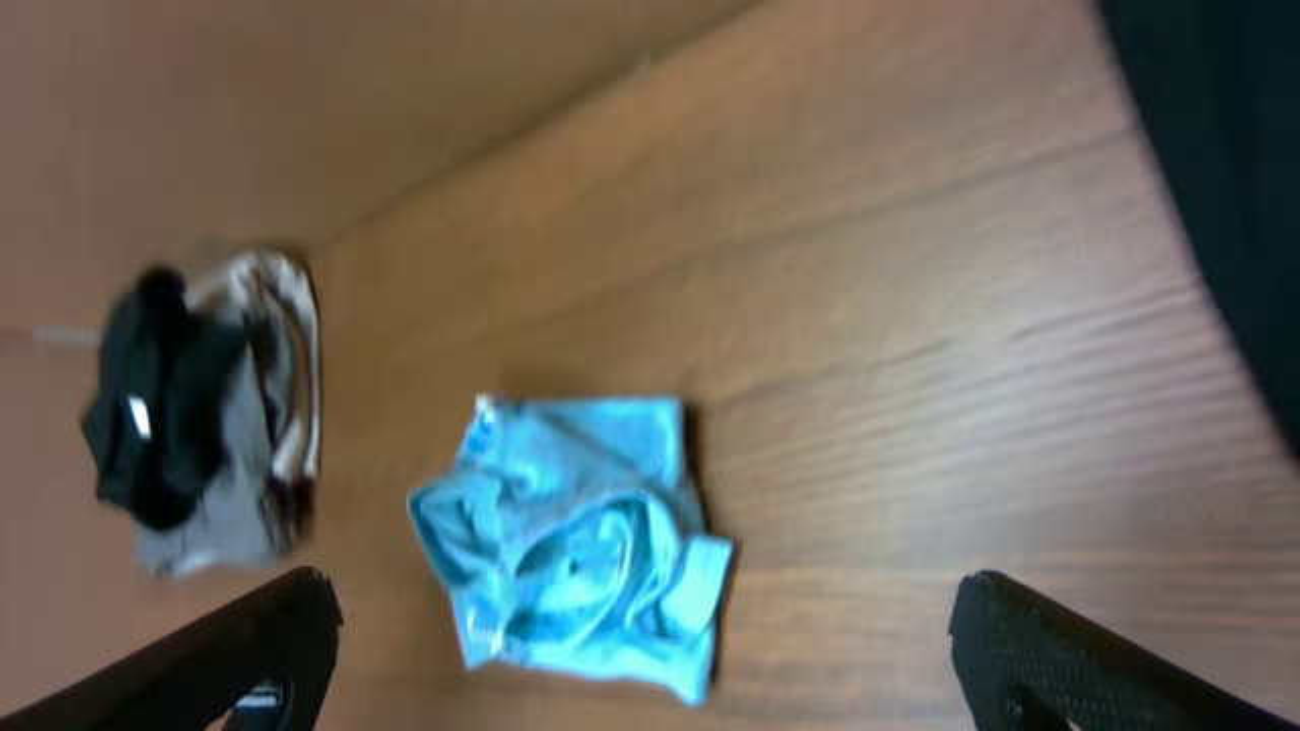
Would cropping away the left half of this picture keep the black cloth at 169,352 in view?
no
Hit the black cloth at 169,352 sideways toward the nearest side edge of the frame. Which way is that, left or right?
left
